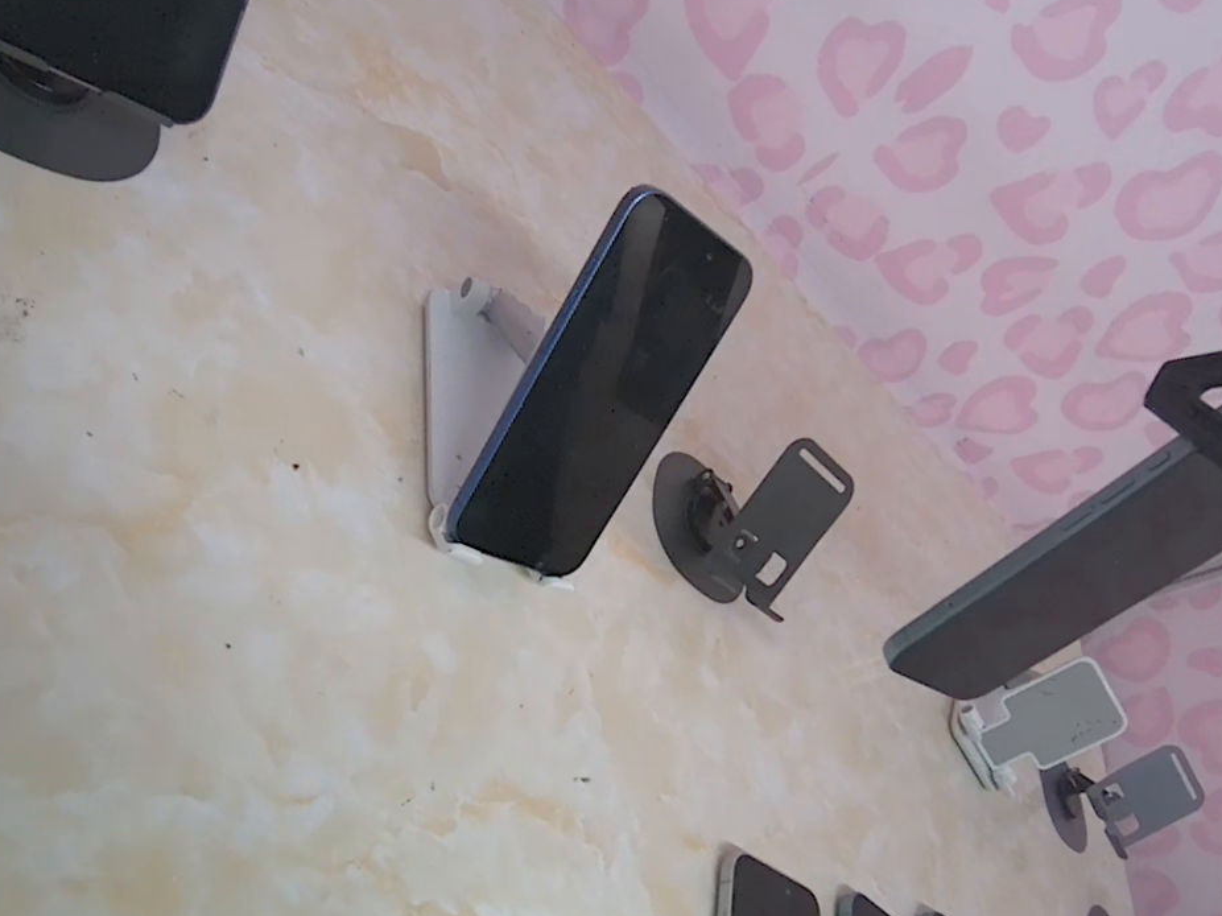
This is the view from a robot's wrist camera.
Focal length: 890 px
A card covers exactly one half of the image, right or left. Which half must it be if the dark stand located at (23, 107) is showing?
right

Facing the same way as the lens, would the dark stand located at (23, 107) be off to your left or right?
left

